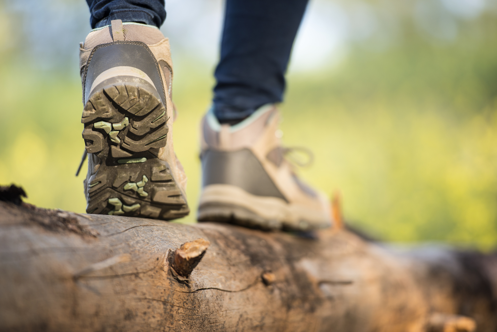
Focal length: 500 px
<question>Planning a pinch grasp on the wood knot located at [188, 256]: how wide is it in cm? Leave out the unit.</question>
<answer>2.4</answer>
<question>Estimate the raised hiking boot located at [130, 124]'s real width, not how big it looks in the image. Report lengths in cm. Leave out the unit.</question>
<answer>9.8</answer>
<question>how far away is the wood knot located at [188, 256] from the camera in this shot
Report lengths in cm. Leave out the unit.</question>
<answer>48.0</answer>
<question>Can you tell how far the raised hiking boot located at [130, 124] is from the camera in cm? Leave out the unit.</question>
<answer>52.6</answer>
